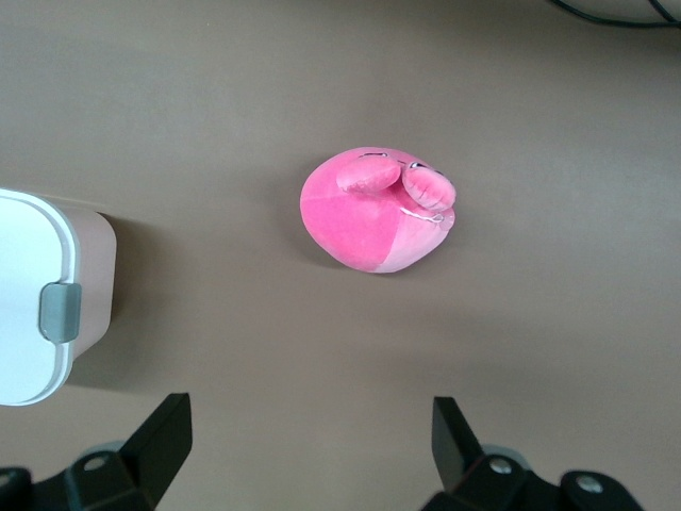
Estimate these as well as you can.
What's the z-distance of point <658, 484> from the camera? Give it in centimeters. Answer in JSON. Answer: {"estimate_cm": 63.5}
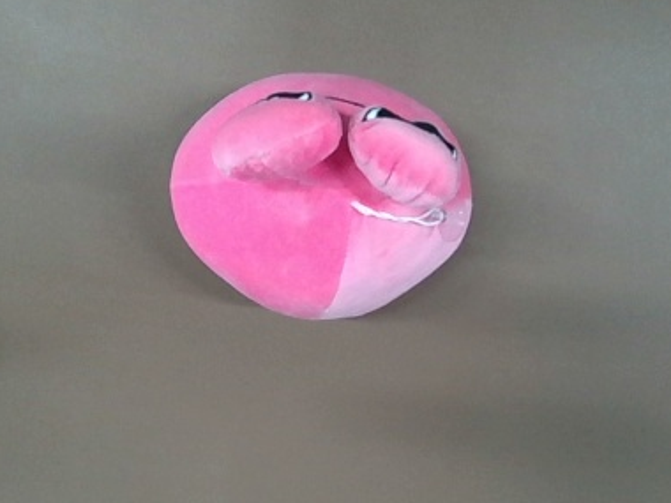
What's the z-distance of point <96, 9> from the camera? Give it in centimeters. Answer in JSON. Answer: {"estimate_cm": 47.4}
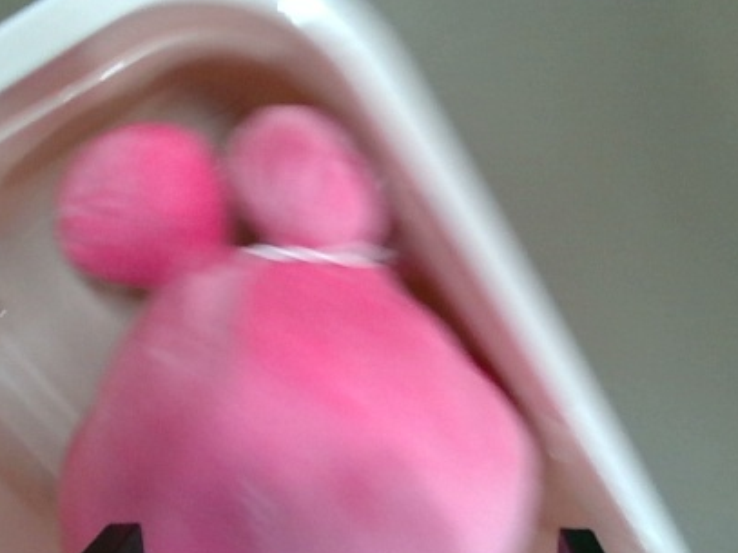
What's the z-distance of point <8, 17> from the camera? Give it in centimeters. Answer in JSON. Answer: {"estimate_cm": 29.6}
